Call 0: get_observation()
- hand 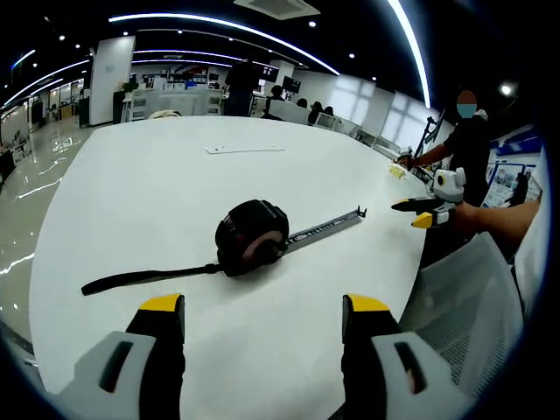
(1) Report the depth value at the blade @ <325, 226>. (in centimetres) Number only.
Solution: 32.8
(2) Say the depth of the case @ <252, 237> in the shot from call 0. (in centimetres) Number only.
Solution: 18.0
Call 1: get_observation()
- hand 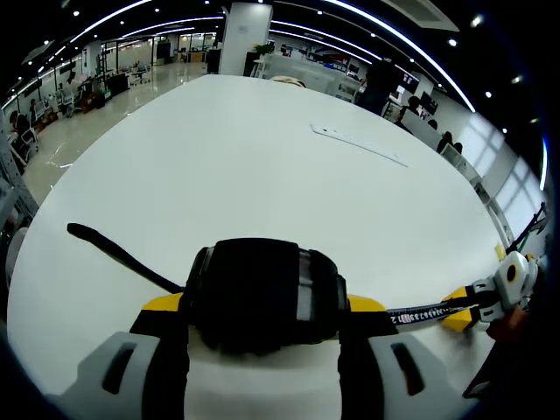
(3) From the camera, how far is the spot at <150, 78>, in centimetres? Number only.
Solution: 260.6
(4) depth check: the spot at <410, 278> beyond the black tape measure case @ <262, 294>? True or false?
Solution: True.
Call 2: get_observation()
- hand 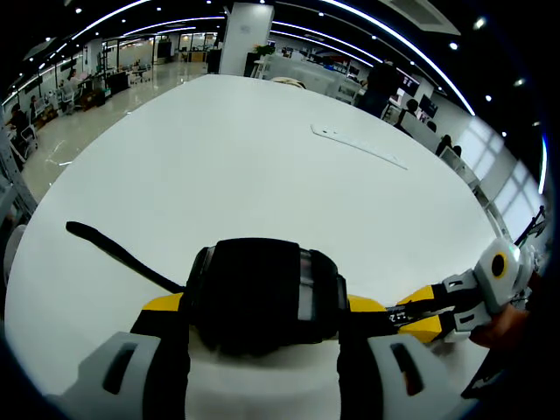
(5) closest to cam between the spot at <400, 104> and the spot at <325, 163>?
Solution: spot at <325, 163>
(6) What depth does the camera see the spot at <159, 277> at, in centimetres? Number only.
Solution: 12.3
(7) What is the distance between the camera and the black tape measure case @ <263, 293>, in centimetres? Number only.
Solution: 6.6
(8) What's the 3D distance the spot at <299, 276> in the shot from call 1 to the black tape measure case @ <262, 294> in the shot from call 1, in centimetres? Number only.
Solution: 1.7
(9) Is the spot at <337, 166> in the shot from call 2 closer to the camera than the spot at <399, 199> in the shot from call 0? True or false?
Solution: True.
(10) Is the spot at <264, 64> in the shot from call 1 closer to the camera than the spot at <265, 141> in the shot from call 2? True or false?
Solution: False.
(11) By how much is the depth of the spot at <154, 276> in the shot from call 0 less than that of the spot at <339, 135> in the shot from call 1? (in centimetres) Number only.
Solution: 21.9
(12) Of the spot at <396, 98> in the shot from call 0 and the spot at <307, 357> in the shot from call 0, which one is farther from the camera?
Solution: spot at <396, 98> in the shot from call 0
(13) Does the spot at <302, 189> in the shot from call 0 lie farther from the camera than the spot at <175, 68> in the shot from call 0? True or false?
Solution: False.
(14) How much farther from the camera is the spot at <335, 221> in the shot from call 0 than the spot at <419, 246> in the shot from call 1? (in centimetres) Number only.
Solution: 13.4
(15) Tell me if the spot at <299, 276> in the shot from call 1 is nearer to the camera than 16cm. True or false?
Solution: True.
